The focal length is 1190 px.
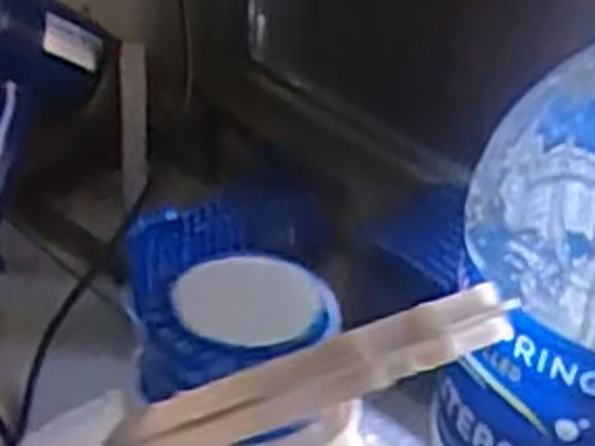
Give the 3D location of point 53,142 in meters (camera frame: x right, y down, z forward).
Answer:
(-0.197, -0.064, 0.967)

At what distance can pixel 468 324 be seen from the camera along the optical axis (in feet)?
0.676

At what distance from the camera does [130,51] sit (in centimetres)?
80.6

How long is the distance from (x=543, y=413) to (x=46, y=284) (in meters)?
0.395

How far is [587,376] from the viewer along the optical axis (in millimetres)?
585

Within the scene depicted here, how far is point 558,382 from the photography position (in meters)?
0.593

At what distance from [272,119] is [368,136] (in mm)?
80

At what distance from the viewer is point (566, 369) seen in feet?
1.922

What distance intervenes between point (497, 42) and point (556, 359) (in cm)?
60.6

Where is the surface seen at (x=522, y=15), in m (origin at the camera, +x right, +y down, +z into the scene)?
(0.201, -0.185, 1.087)

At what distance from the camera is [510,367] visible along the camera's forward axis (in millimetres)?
611

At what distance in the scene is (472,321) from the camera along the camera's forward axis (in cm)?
20.7

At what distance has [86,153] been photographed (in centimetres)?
96.1

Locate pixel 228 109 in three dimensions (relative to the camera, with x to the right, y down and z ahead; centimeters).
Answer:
(-5.1, -8.3, 89.1)

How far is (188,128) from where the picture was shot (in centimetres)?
90.2
